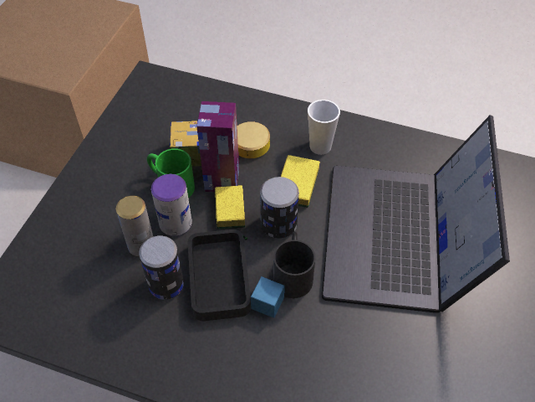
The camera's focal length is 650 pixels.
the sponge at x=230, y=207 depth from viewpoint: 1.31 m
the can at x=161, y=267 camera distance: 1.13 m
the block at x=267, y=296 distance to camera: 1.17 m
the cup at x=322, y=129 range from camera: 1.36 m
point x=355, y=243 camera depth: 1.28 m
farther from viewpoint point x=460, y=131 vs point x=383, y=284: point x=460, y=131
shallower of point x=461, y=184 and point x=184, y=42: point x=461, y=184
